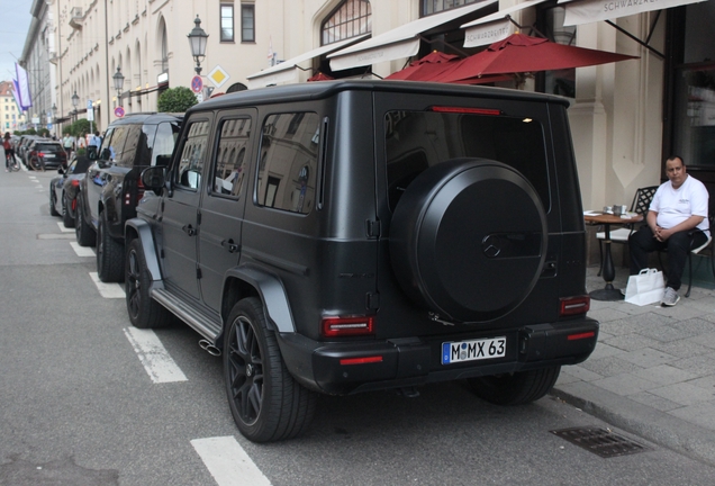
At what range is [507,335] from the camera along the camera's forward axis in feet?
14.5

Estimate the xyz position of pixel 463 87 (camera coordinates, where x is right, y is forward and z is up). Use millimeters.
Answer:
(583, 4348, 854)

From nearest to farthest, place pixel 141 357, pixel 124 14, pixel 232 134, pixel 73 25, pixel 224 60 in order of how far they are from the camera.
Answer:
pixel 232 134 < pixel 141 357 < pixel 224 60 < pixel 124 14 < pixel 73 25

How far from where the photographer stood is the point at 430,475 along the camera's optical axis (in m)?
4.16

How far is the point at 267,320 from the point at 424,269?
3.16ft

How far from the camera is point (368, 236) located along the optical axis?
4.01m

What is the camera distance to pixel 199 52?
1912 centimetres

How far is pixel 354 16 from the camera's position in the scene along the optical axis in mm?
19406

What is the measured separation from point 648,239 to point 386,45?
5500 mm

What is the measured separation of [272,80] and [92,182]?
7448 millimetres

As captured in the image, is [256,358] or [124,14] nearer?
[256,358]

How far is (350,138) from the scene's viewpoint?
4004mm

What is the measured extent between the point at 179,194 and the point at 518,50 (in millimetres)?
4830

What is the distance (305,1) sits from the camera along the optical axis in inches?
851

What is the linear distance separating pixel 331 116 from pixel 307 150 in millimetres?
272

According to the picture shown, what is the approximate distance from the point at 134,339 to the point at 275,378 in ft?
10.1

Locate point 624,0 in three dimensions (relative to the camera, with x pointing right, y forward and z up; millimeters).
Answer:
(2590, 7691, 2350)

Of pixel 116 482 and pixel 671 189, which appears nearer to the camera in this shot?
pixel 116 482

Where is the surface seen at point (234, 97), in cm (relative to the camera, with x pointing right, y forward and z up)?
(-83, 532, 98)

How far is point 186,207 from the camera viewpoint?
5.92 meters

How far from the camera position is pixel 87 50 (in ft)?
228

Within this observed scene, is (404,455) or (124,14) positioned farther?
(124,14)

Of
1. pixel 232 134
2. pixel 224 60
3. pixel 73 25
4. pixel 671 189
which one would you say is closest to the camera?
pixel 232 134
